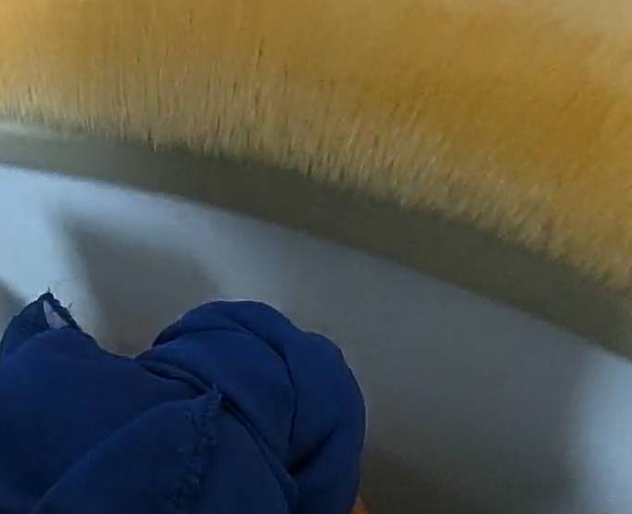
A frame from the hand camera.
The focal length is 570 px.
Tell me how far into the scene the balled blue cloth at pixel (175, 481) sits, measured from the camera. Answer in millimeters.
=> 85 millimeters.
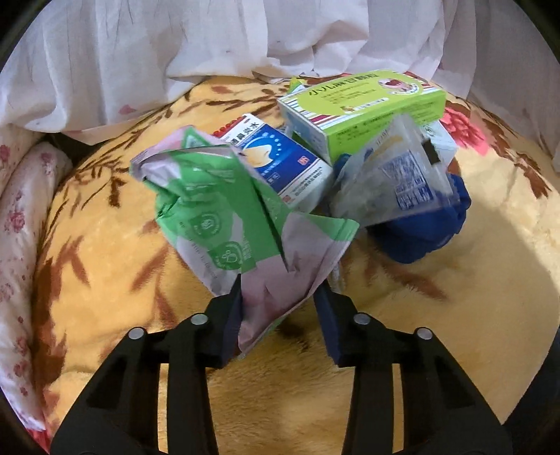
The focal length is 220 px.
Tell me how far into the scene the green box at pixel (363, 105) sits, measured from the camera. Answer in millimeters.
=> 130 millimeters.
